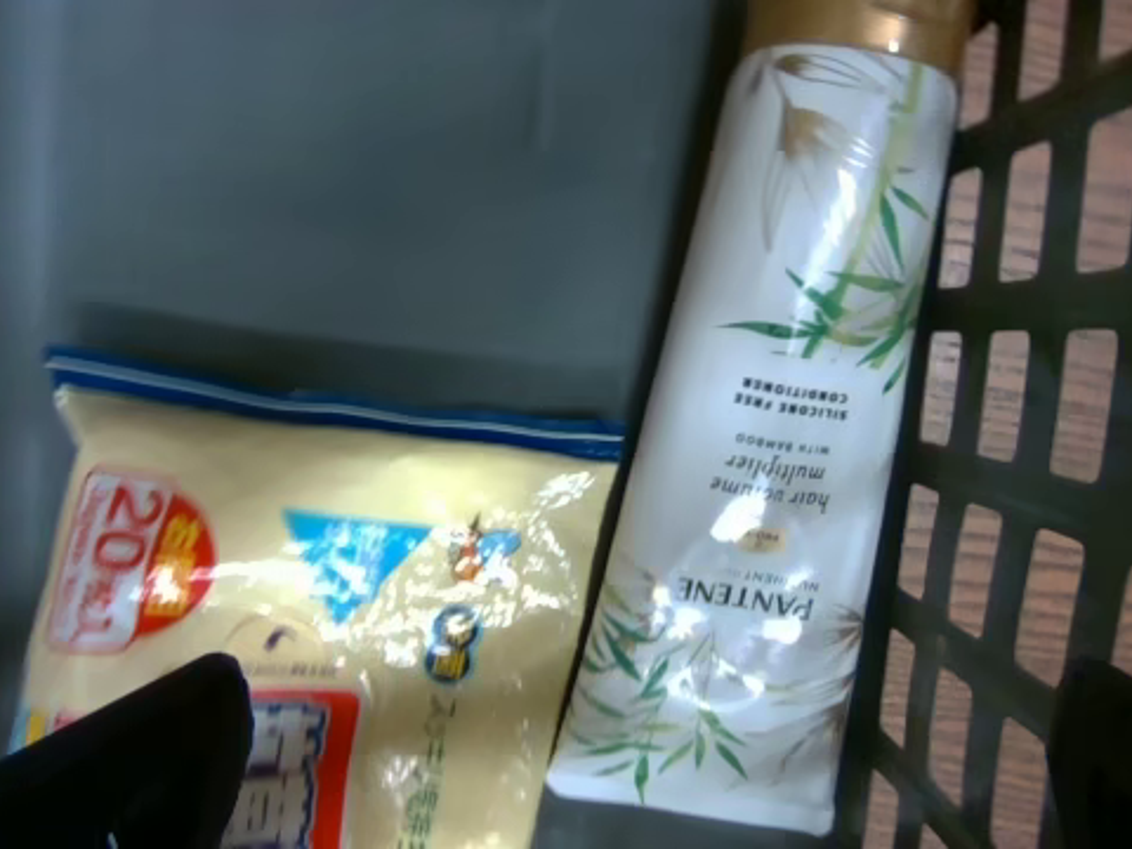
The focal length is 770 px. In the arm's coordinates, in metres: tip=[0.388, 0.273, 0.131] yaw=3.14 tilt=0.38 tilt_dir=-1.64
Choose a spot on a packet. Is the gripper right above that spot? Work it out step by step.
Packet: pixel (328, 538)
Going straight down, the gripper lands at: (622, 532)
Offset right in the image ≈ -0.070 m
Offset up in the image ≈ -0.001 m
Image right, in the arm's axes = (cos(yaw), sin(yaw)) = (cos(3.14), sin(3.14)) = (-1.000, 0.002)
Image up, in the arm's axes = (-sin(yaw), cos(yaw)) = (-0.002, -1.000)
Move = offset right * image right + offset up * image up = -0.070 * (-1.000, 0.002) + (-0.001) * (-0.002, -1.000) = (0.070, 0.001) m
Target = tip + move = (0.388, 0.273) + (0.070, 0.001) = (0.458, 0.274) m
Length of the move = sqrt(0.070^2 + 0.001^2) = 0.070 m
Lined up (within 0.02 m)? 0.070 >= 0.02, so no
